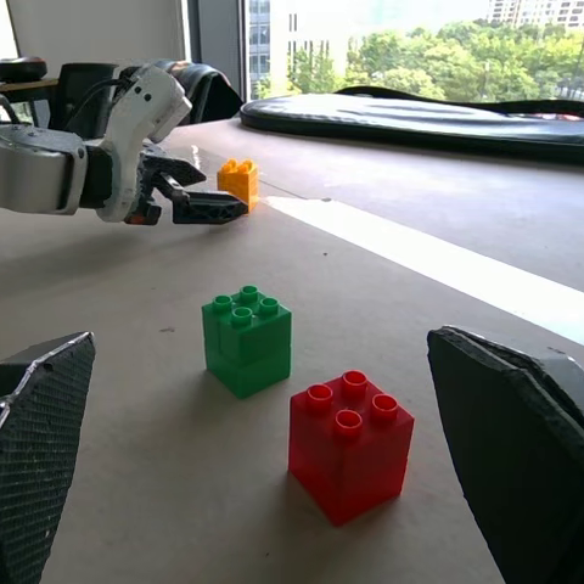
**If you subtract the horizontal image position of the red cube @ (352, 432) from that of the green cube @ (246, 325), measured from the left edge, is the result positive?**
no

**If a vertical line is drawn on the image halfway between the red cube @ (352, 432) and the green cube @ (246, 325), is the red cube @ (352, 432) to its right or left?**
right

